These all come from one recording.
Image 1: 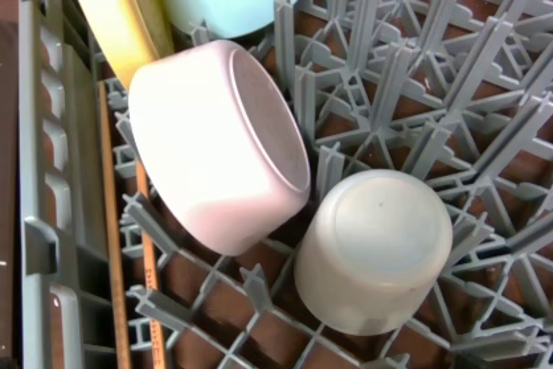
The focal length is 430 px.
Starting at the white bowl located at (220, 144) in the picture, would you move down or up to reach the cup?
down
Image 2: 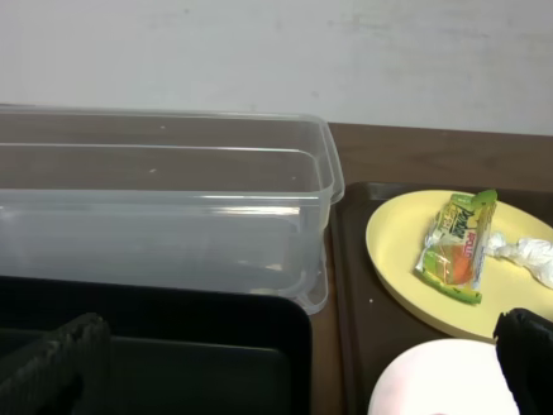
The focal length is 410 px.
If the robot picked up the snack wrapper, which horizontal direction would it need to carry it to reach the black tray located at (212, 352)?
left
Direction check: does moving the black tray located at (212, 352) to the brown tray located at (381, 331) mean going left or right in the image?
right
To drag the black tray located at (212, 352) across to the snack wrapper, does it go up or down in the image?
up
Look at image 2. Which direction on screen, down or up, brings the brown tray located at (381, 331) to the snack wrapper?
up
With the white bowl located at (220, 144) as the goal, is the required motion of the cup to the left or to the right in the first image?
left
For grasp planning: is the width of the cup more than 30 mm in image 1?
yes
